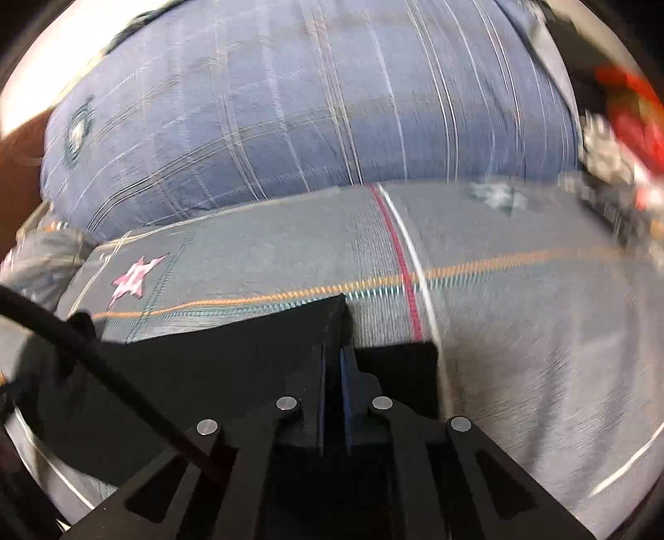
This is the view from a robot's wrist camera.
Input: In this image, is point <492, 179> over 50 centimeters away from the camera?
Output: nope
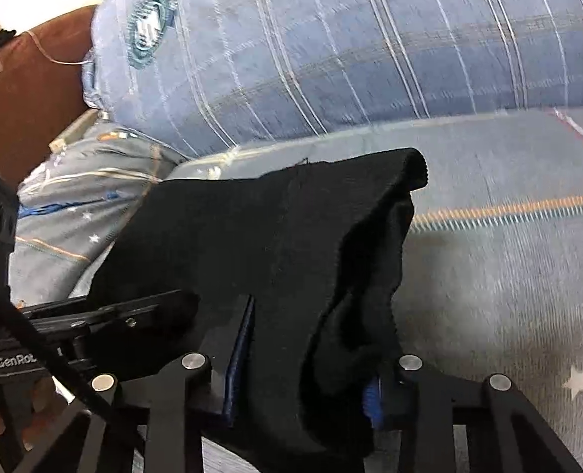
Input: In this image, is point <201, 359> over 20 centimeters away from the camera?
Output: nope
